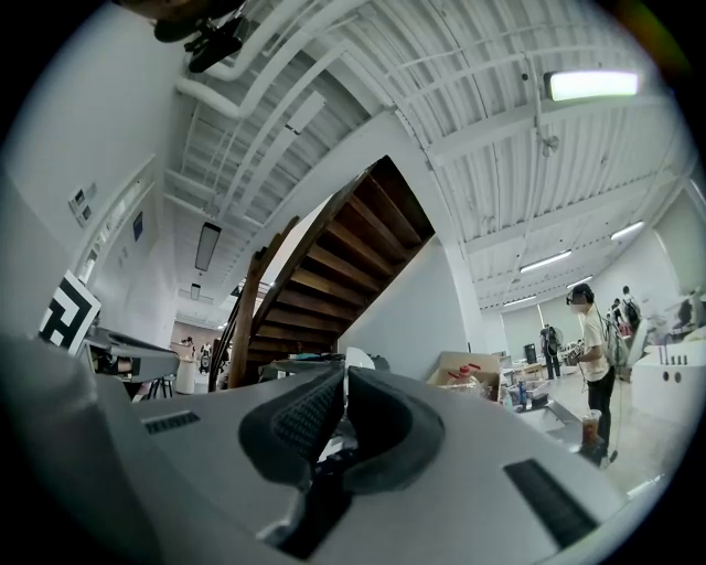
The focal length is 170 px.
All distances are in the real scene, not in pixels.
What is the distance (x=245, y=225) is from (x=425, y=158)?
6.587 feet

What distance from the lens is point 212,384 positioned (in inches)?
96.82

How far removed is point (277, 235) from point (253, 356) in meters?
1.544

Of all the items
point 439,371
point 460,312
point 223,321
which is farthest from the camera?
point 223,321

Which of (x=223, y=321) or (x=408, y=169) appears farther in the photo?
(x=223, y=321)

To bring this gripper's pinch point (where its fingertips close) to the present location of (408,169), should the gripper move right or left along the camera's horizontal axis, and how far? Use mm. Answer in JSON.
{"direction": "right", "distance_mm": 457}

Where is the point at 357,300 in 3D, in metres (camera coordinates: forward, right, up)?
(2.104, 0.113, -0.184)

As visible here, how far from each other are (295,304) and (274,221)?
2.841 ft

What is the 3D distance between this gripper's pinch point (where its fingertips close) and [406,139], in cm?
132.8

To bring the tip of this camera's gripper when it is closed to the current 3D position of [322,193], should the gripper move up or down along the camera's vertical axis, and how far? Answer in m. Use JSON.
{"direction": "up", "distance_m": 0.824}

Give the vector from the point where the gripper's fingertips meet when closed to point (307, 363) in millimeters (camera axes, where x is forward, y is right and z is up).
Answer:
(882, -259, -440)

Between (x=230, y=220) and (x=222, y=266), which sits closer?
(x=230, y=220)

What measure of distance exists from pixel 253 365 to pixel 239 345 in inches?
22.62

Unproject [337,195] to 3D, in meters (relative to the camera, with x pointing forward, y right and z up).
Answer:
(1.242, -0.097, 0.730)

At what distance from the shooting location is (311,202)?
134.3 cm

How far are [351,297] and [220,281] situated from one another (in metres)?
2.990

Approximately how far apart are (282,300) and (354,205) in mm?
1087

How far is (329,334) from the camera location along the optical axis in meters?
2.430

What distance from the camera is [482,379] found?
107.9 cm

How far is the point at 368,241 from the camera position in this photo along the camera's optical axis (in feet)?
5.476

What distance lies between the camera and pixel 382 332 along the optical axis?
2030 mm

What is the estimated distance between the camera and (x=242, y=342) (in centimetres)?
153.8

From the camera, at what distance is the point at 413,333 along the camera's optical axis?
1798mm

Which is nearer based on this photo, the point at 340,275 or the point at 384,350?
the point at 340,275

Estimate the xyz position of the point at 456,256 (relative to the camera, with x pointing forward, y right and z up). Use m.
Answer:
(2.094, 1.512, 0.420)

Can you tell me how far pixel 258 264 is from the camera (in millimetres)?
1859

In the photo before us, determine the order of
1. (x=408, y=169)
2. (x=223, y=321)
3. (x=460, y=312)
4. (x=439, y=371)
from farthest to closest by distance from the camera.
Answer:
(x=223, y=321), (x=460, y=312), (x=439, y=371), (x=408, y=169)
